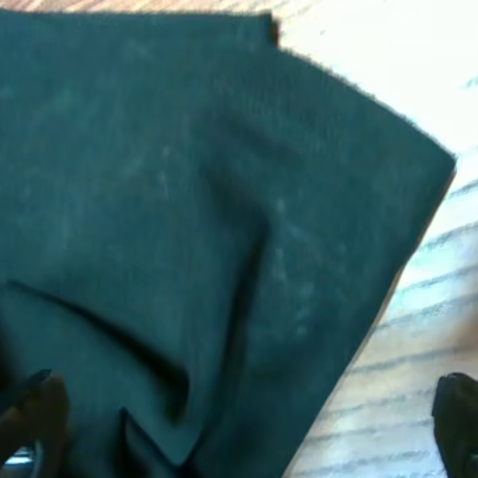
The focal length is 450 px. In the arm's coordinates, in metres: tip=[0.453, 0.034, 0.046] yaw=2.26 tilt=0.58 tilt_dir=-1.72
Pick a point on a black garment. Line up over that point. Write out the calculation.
Black garment: pixel (194, 196)
Where the gripper would land: (315, 339)
Gap right in the image ≈ -0.043 m
Gap up in the image ≈ 0.046 m
Image right, in the arm's axes = (cos(yaw), sin(yaw)) = (cos(2.26), sin(2.26)) = (-0.636, 0.772)
Image up, in the arm's axes = (-sin(yaw), cos(yaw)) = (-0.772, -0.636)
Move = gap right * image right + gap up * image up = -0.043 * (-0.636, 0.772) + 0.046 * (-0.772, -0.636) = (-0.008, -0.062) m
New position = tip + move = (0.453, 0.034) + (-0.008, -0.062) = (0.445, -0.028) m
Length of the move = sqrt((-0.008)^2 + (-0.062)^2) = 0.063 m
Already lined up (within 0.02 m)? 0.063 >= 0.02, so no
